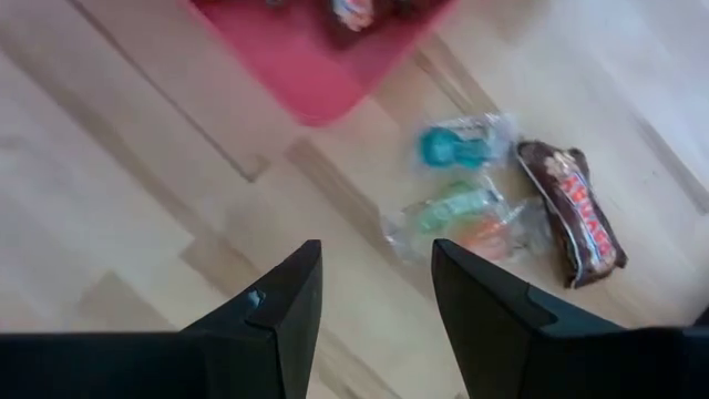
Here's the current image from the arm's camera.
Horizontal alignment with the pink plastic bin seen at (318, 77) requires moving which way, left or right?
left
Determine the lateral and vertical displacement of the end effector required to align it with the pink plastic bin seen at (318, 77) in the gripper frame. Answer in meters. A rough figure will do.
left 0.03 m; up 0.05 m
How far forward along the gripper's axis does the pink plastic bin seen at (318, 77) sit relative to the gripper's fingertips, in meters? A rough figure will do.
0.13 m
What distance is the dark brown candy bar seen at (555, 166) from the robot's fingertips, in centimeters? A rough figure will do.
16 cm
